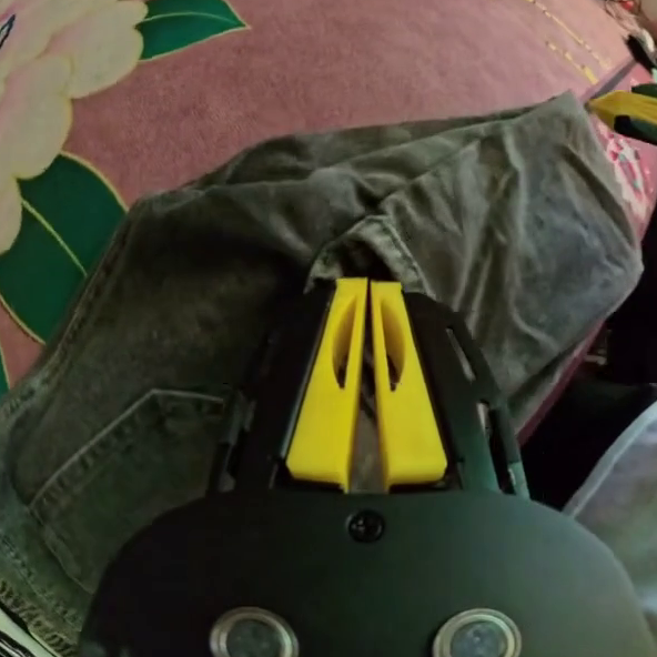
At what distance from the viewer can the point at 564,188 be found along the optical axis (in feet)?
0.682

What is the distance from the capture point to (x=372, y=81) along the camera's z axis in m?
0.200

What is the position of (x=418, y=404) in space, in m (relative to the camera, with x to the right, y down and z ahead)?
(0.022, 0.020, 0.076)

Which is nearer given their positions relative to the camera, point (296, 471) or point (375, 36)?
point (296, 471)

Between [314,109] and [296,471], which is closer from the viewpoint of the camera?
[296,471]

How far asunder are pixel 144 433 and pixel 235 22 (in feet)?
1.044

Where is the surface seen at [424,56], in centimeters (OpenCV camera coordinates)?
(8.3, -25.1, 20.7)

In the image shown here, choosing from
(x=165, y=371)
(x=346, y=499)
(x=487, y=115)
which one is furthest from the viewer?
(x=487, y=115)

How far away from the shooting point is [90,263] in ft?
0.570

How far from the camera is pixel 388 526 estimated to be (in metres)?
0.050

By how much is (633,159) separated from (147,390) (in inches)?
24.41

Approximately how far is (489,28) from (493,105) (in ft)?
0.471

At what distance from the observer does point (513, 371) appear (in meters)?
0.209

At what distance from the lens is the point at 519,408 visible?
21.0cm

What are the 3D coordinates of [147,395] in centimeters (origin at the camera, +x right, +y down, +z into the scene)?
(-10.0, 3.9, 15.7)

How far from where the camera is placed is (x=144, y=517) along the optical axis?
0.155 meters

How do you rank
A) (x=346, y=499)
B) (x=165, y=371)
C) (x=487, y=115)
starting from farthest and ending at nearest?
(x=487, y=115) > (x=165, y=371) > (x=346, y=499)

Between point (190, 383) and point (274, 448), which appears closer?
point (274, 448)

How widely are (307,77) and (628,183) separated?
0.436m

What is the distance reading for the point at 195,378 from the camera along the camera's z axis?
0.166m

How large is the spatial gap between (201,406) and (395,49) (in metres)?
0.322

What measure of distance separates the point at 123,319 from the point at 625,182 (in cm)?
55.4

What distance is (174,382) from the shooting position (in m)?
0.162
